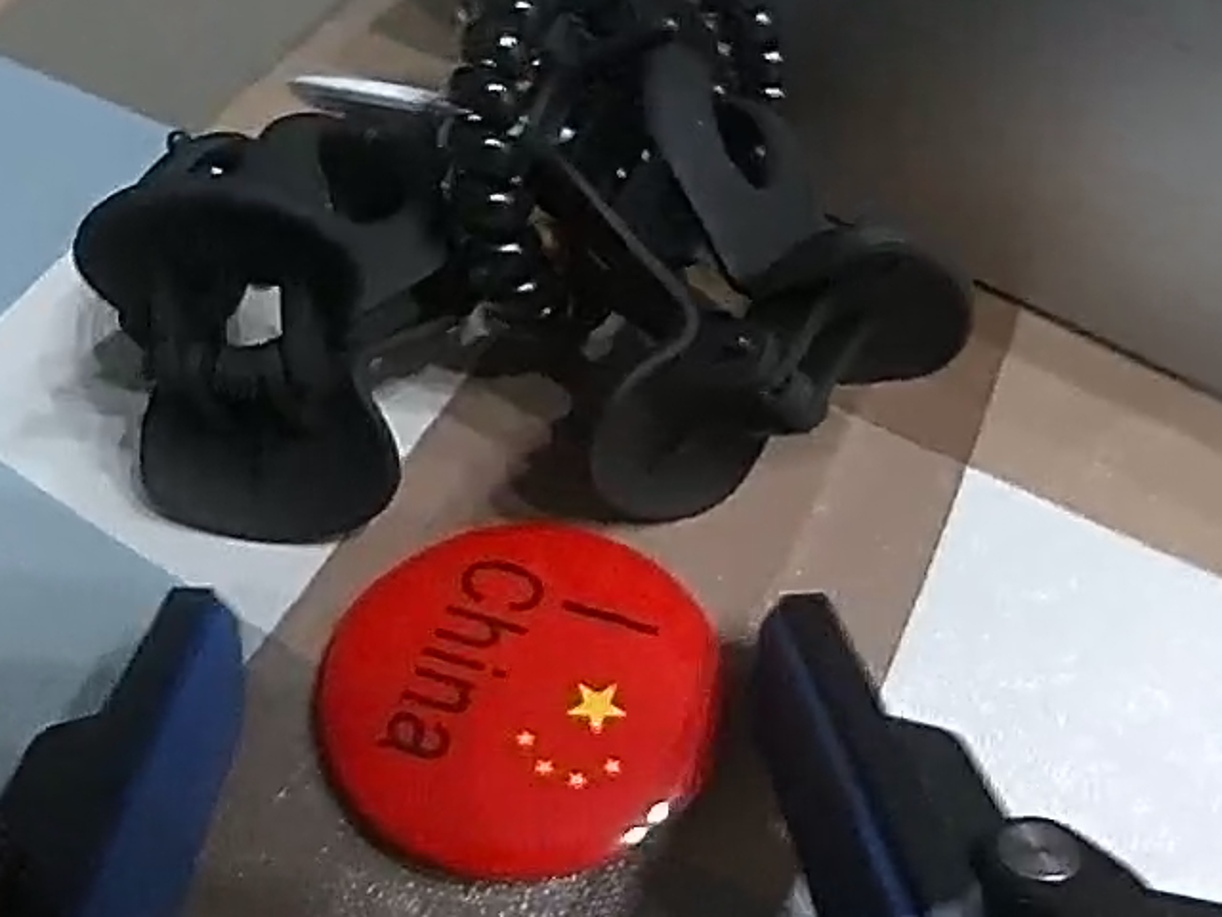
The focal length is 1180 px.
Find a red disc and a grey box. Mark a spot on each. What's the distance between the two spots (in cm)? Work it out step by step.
Red disc: at (522, 688), depth ≈ 11.7 cm
Grey box: at (1221, 77), depth ≈ 12.2 cm
Gap across the image ≈ 10.8 cm
Depth gap = 12.2 − 11.7 = 0.5 cm
Distance = √(gap across the image² + depth gap²) = √(10.8² + 0.5²) = 10.8 cm
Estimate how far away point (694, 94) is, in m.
0.13
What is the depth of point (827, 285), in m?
0.12
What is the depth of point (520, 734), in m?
0.11
